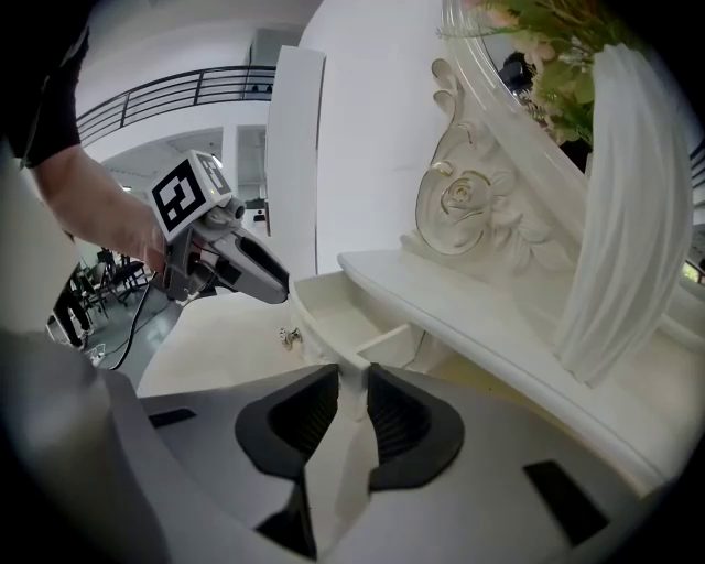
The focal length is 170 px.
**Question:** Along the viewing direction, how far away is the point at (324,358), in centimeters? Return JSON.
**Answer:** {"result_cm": 12.2}

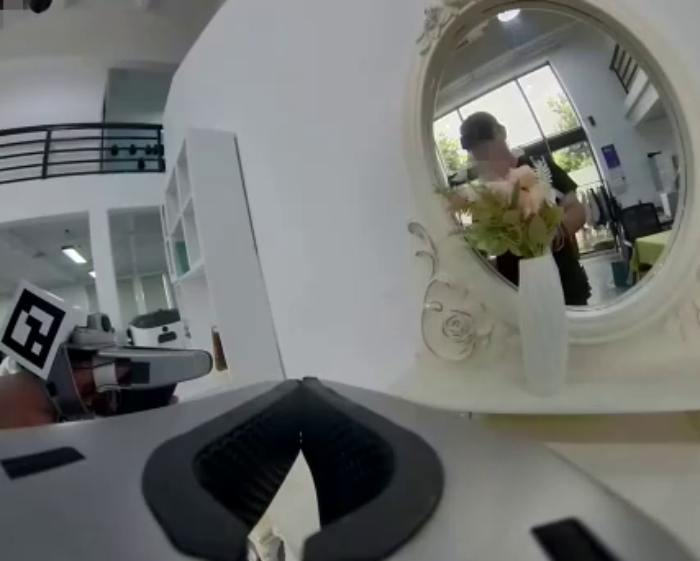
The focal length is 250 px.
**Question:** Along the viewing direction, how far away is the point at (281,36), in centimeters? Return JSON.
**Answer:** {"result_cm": 66.5}

